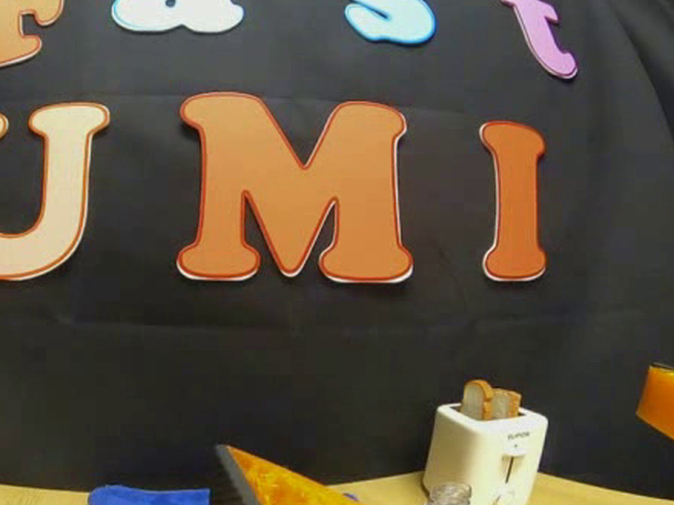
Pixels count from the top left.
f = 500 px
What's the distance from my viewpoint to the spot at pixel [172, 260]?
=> 27.2 inches
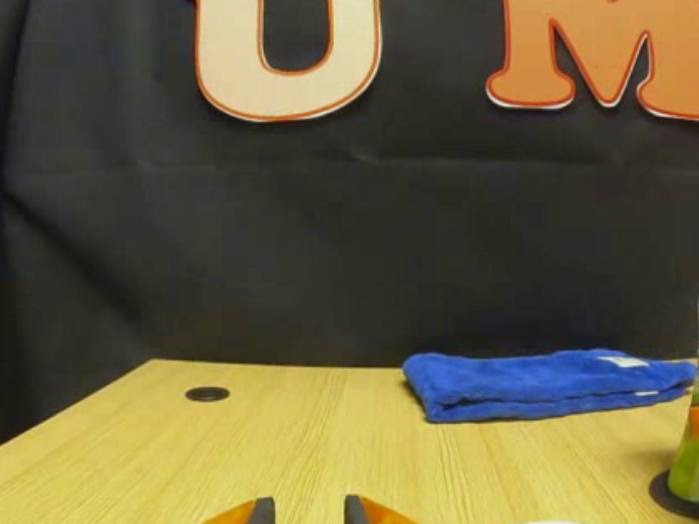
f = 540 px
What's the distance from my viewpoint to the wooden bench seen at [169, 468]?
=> 16.9 inches
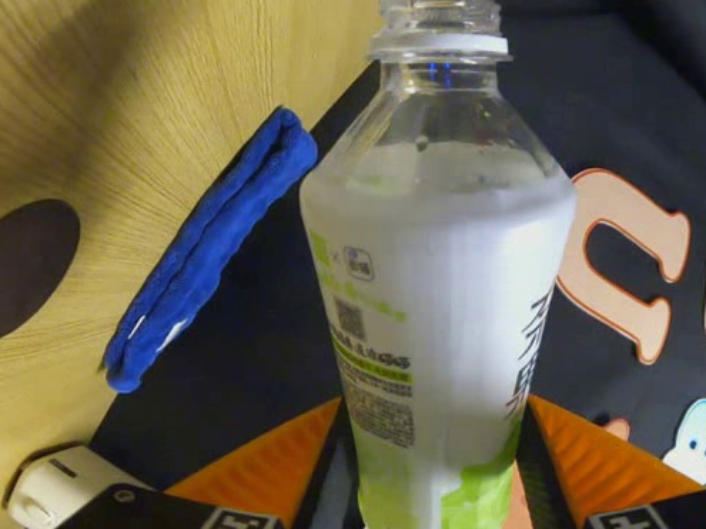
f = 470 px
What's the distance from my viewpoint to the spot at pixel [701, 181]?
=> 28.3 inches
